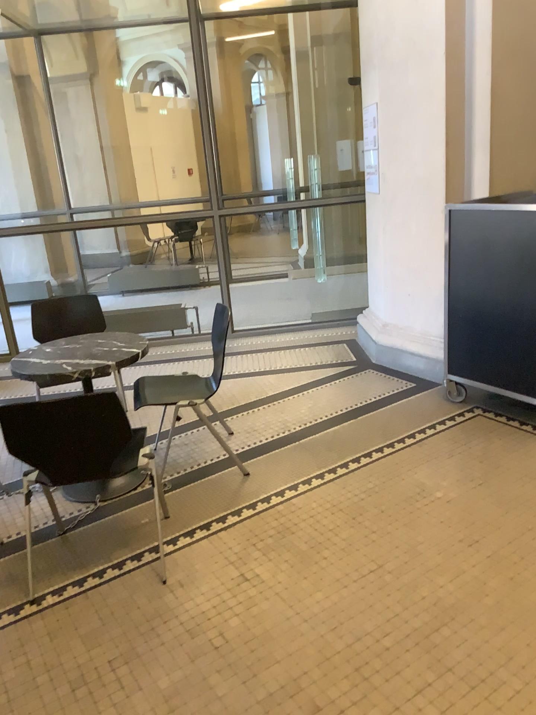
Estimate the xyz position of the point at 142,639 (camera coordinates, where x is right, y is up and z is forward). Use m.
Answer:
(-0.42, -0.99, 2.02)

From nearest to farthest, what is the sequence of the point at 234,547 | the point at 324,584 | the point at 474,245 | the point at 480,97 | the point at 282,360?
the point at 324,584, the point at 234,547, the point at 474,245, the point at 480,97, the point at 282,360

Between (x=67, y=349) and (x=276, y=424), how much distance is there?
4.27ft

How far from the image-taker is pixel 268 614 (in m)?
2.08

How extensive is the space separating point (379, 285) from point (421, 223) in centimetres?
61

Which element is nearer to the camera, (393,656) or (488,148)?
(393,656)

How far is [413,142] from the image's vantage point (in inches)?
150

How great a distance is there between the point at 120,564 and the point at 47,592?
0.29 m

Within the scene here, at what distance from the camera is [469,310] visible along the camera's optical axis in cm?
335

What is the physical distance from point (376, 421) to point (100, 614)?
1905mm

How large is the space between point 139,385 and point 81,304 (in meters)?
0.81

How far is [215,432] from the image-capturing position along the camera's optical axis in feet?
10.2

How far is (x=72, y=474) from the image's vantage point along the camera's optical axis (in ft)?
7.18

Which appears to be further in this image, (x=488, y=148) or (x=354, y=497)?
(x=488, y=148)

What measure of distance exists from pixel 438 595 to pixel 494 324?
1.66 meters

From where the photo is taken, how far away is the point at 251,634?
6.56 ft

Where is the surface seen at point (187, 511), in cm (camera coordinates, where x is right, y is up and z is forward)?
(-37, -75, 275)

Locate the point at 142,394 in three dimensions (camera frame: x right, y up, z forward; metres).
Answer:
(-0.72, -0.25, 3.42)

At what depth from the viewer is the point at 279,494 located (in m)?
2.84

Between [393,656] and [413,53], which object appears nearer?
[393,656]

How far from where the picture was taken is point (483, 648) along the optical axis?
186 centimetres

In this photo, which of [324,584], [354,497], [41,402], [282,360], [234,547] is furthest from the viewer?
[282,360]

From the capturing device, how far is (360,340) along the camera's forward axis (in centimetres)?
469
